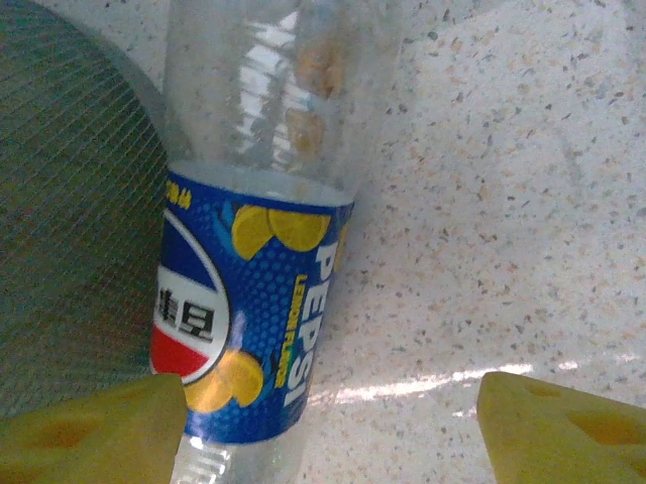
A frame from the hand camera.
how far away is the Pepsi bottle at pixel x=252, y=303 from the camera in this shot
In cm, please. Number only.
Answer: 10.6
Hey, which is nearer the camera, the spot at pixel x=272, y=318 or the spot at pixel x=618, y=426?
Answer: spot at pixel x=618, y=426
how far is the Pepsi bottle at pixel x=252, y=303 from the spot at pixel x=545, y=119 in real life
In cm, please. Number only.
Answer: 10.7
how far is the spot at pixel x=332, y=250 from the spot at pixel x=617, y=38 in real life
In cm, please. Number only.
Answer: 10.5
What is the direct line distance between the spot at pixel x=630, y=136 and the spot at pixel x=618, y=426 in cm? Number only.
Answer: 9.2
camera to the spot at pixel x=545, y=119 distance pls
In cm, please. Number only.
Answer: 12.5
